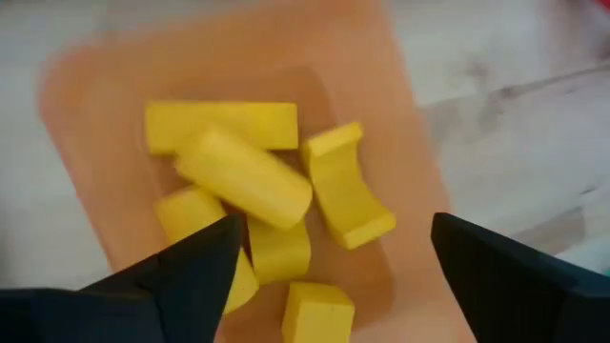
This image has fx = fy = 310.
> What gripper opening do I need for the yellow cylinder near (225, 165) (cm)? No need to be exact.
3cm.
> Let me know the depth of the yellow cylinder near (225, 165).
[A] 29cm [B] 14cm
[B]
> Longest side of the yellow cylinder near (225, 165) — how long?
[A] 6cm [B] 13cm [C] 3cm
[A]
